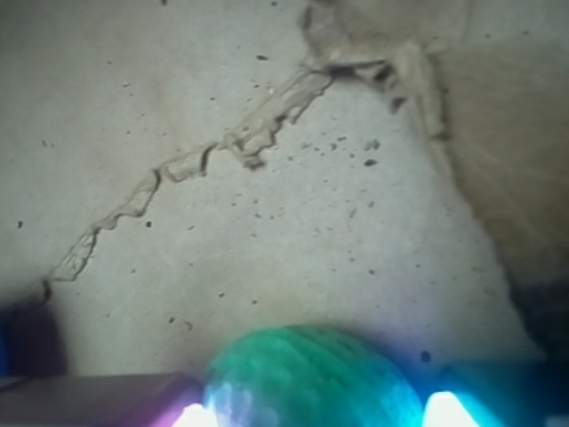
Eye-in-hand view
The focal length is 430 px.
In the real scene, point (393,80) and point (171,232) are separated by 4.8 centimetres, point to point.
From point (38,69) to point (543,229) it is 10.4 centimetres.
The nearer to the camera, of point (402,221) and point (38,69), is point (402,221).
From the viewpoint of this photo, point (231,330) is 7.6 centimetres away.
From where the picture was taken, point (543,229) is about 6.1 centimetres away.
The distance from the camera to point (332,51) is 7.4 centimetres.
The estimated depth of point (393,80) from the camera is 7.0 centimetres.
